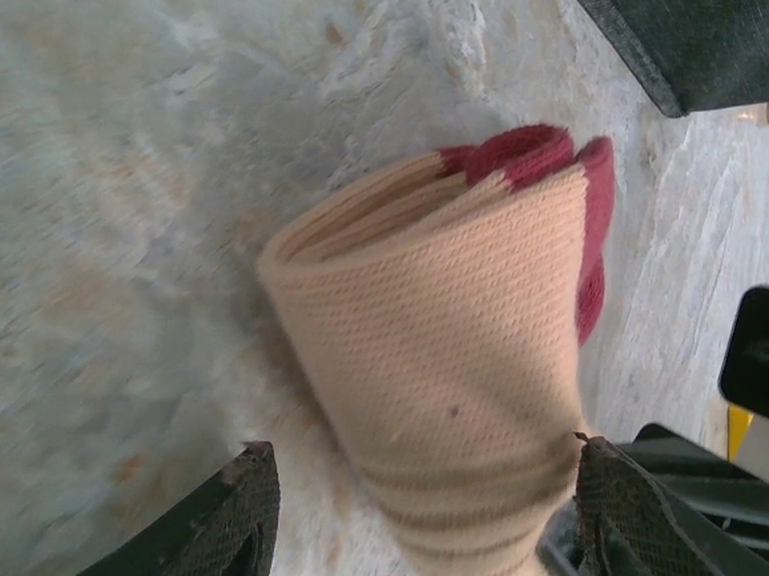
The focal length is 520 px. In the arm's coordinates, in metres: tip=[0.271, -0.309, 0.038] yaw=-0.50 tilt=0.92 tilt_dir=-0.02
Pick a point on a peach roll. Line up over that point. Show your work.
Peach roll: pixel (450, 327)
Where the gripper would land: (428, 468)
Error right in the image ≈ -0.002 m
Error up in the image ≈ 0.027 m
Image right, in the arm's axes = (cos(yaw), sin(yaw)) = (cos(-0.50), sin(-0.50)) = (0.878, -0.479)
Image up, in the arm's axes = (-sin(yaw), cos(yaw)) = (0.479, 0.878)
Move = error right × image right + error up × image up = -0.002 × (0.878, -0.479) + 0.027 × (0.479, 0.878) = (0.011, 0.025) m
New position = tip + move = (0.271, -0.309) + (0.011, 0.025) = (0.282, -0.284) m
Length of the move = √(0.011² + 0.025²) = 0.027 m
Lined up already (within 0.02 m)? 0.027 ≥ 0.02, so no
